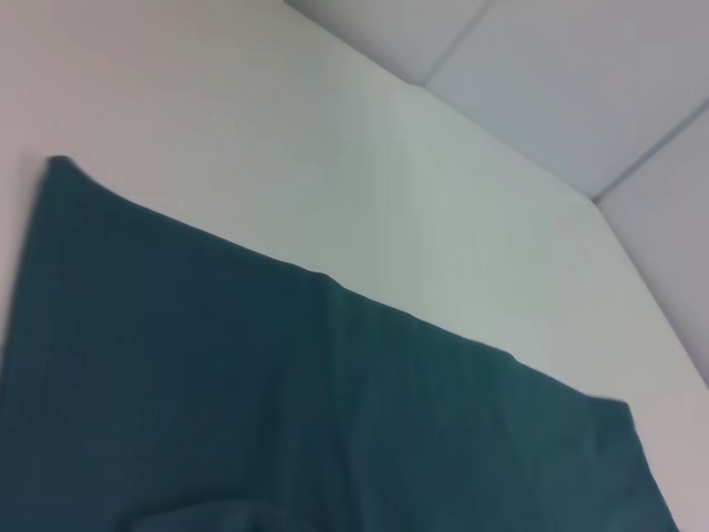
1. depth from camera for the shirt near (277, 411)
346 millimeters
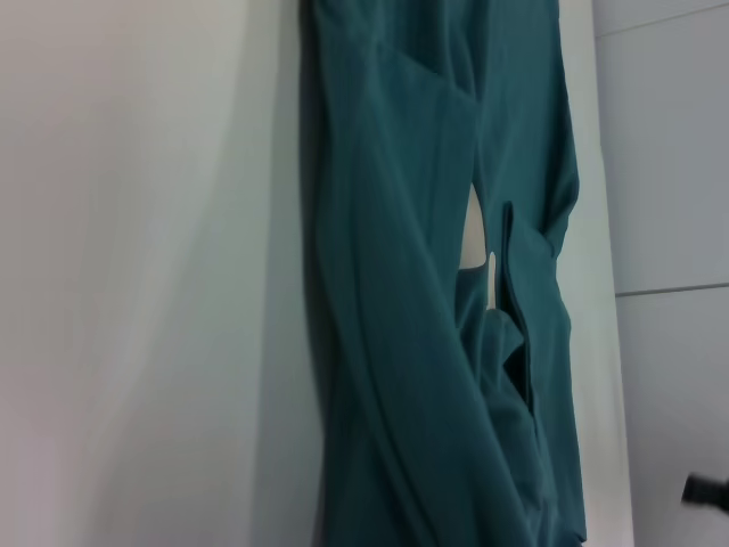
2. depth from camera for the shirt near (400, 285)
240 millimeters
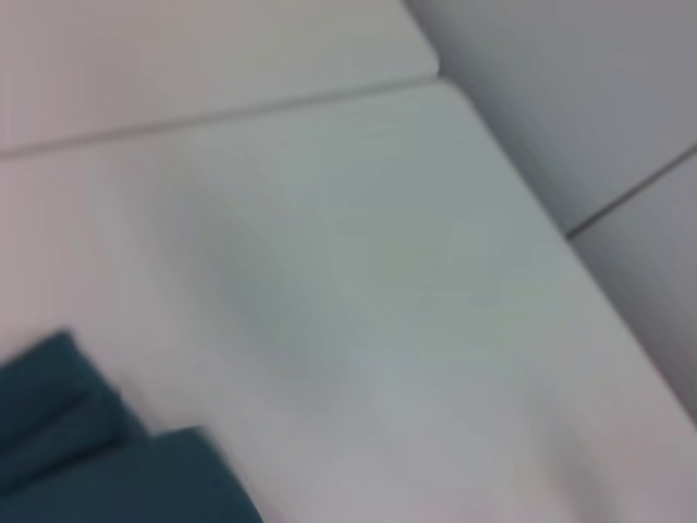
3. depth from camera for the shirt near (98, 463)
309 millimeters
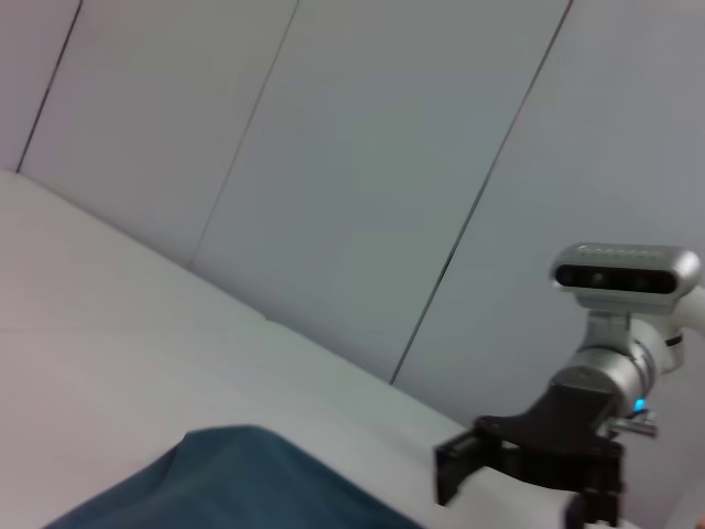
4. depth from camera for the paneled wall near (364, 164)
979 millimeters
